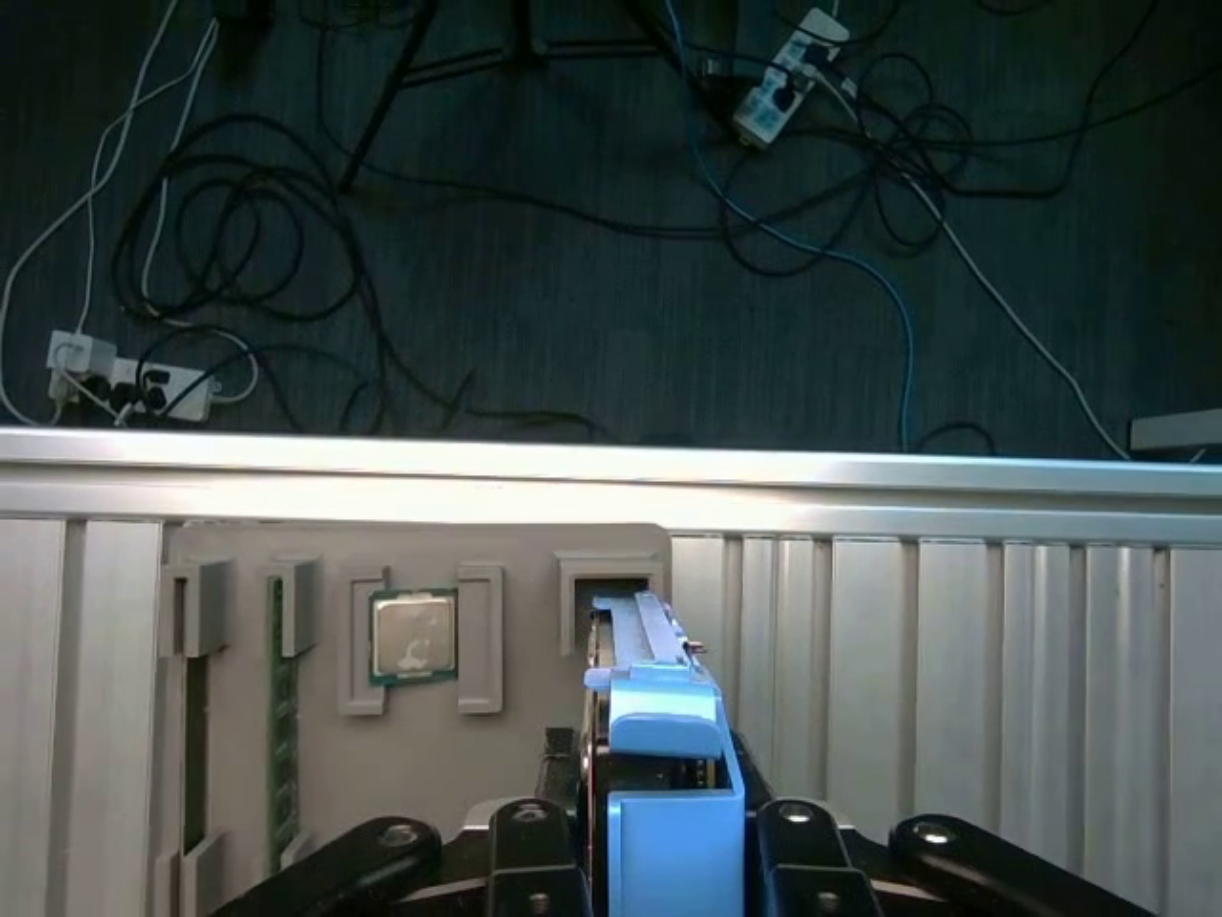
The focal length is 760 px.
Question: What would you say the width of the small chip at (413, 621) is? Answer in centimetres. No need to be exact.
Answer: 3 centimetres

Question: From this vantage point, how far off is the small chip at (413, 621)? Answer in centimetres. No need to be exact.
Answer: 30 centimetres

